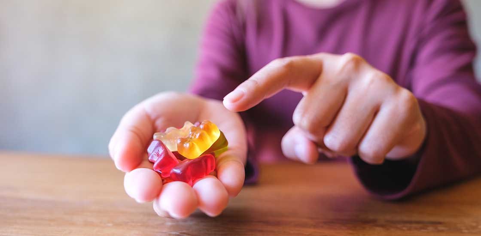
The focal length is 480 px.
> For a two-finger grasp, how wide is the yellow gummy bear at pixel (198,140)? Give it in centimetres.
1.6 centimeters
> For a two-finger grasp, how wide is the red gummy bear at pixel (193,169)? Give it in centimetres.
1.2 centimeters
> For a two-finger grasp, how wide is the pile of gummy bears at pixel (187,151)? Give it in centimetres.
4.3 centimeters
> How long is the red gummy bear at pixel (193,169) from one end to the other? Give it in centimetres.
2.5 centimeters
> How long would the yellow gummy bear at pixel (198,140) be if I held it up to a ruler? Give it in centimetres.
2.6 centimeters
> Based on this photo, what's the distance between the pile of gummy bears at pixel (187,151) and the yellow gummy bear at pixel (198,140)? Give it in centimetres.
1.0 centimeters
